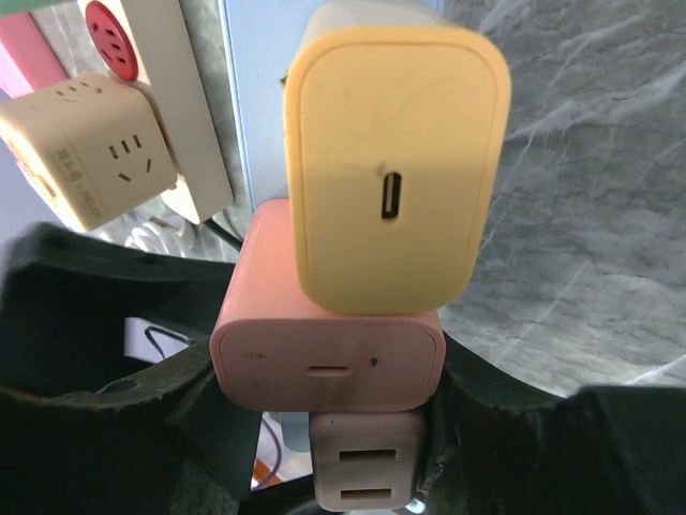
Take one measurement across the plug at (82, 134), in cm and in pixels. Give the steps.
True span ≈ 6.9 cm
Edges: (55, 85), (125, 212)
Span in pixels = √((125 - 55)² + (212 - 85)²) = 145 px
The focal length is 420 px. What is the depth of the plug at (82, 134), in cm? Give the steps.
Distance from the camera = focal length · true span / span in pixels = 420 · 6.9 / 145 = 20.0 cm
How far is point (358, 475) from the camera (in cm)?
10.2
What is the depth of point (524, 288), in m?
0.166
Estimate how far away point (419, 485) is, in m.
0.100
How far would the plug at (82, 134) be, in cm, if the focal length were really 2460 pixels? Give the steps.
Distance from the camera = focal length · true span / span in pixels = 2460 · 6.9 / 145 = 117.1 cm
